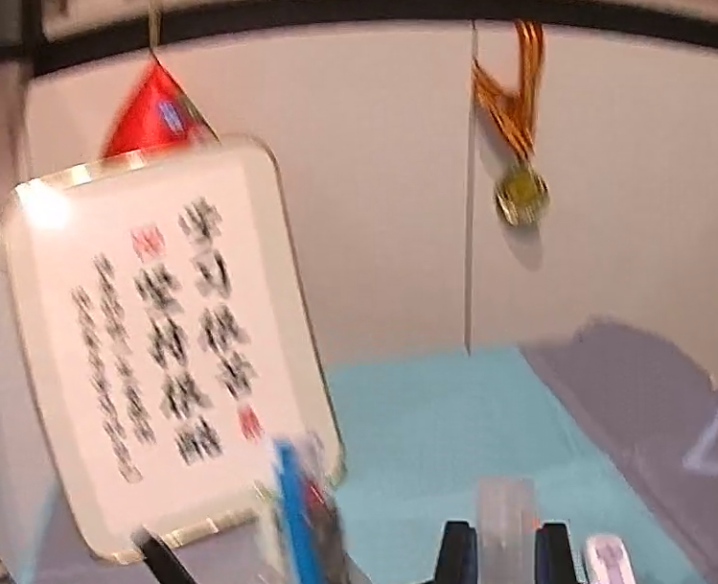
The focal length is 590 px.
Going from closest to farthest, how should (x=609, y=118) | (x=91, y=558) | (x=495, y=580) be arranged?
(x=495, y=580), (x=91, y=558), (x=609, y=118)

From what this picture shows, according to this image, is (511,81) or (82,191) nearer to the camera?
(82,191)

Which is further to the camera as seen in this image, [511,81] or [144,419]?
[511,81]

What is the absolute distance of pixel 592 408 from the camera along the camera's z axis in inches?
17.36

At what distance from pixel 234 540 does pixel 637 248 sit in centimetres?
61.3

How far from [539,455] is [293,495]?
0.239 m

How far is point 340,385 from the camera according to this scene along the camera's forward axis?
1.664 ft

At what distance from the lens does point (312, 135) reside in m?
0.632

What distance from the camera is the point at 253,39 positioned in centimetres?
58.8

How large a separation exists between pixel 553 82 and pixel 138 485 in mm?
579

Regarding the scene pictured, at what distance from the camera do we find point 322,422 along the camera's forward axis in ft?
1.276

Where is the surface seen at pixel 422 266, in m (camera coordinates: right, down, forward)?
(0.075, -0.031, 0.701)

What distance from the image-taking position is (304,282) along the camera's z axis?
2.286 ft

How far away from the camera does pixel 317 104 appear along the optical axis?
620 millimetres

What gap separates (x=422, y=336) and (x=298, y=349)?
1.204ft

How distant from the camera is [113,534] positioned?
334 millimetres

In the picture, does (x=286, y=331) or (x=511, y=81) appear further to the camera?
(x=511, y=81)

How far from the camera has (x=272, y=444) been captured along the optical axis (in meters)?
0.376

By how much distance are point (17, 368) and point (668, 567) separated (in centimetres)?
70.8

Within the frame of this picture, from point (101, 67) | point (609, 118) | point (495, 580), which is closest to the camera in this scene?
point (495, 580)

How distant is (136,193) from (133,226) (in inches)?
0.85

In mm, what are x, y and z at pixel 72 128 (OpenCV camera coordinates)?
(-335, -194, 601)

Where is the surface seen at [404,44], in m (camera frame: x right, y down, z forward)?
(0.035, -0.270, 0.603)
